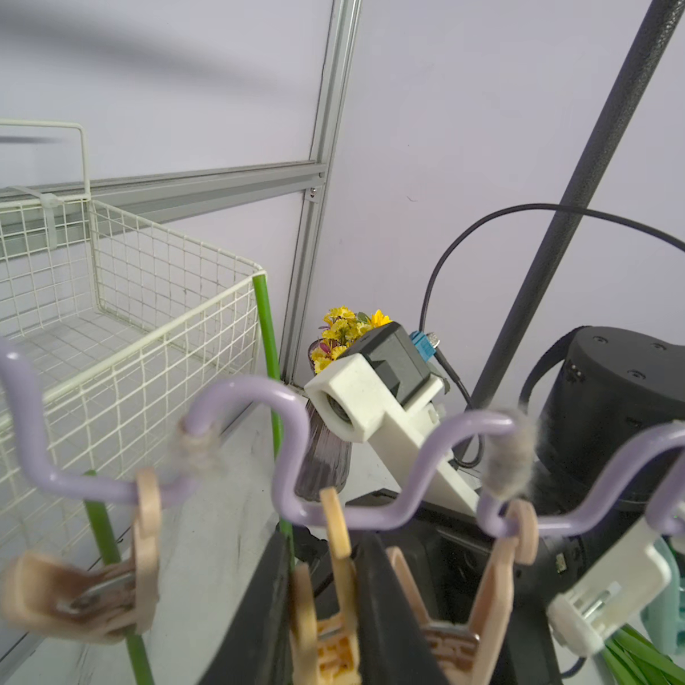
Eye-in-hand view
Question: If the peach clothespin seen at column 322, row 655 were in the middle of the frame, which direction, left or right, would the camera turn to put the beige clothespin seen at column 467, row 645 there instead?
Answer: Right.

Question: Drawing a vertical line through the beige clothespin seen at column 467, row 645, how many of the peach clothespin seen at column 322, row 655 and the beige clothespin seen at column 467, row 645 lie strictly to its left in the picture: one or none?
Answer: One.

